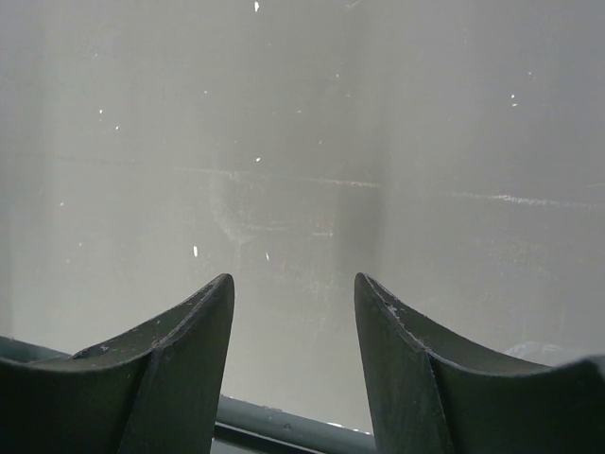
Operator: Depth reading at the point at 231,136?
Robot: 0.28 meters
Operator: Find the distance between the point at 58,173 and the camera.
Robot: 0.33 meters
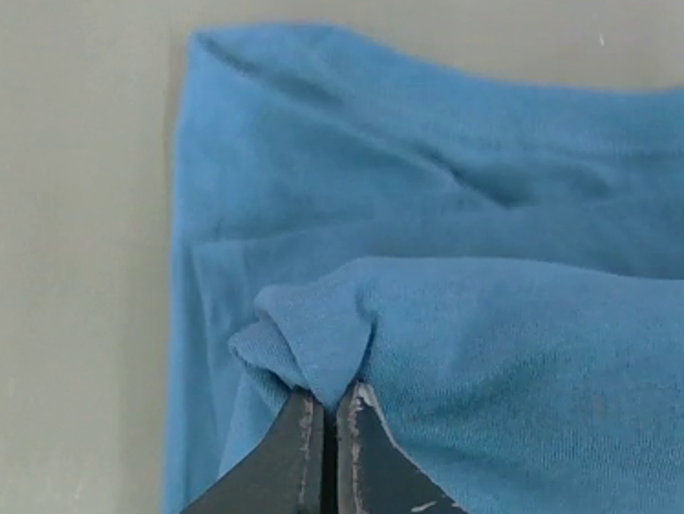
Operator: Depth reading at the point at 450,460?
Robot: 0.16 meters
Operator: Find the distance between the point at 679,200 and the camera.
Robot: 0.28 meters
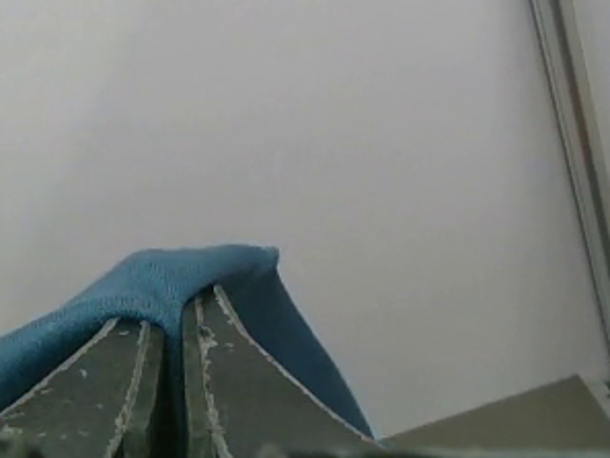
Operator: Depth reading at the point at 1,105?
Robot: 0.72 meters
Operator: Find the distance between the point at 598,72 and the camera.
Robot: 0.75 meters
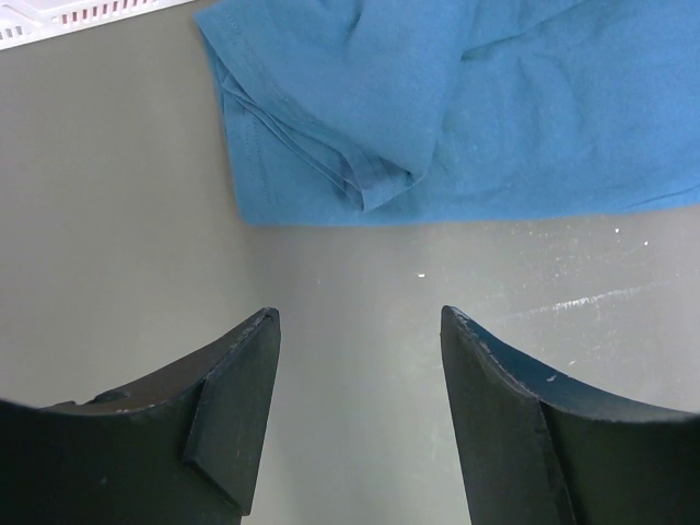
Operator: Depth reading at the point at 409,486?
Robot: 0.31 meters
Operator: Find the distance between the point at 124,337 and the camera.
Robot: 0.30 meters
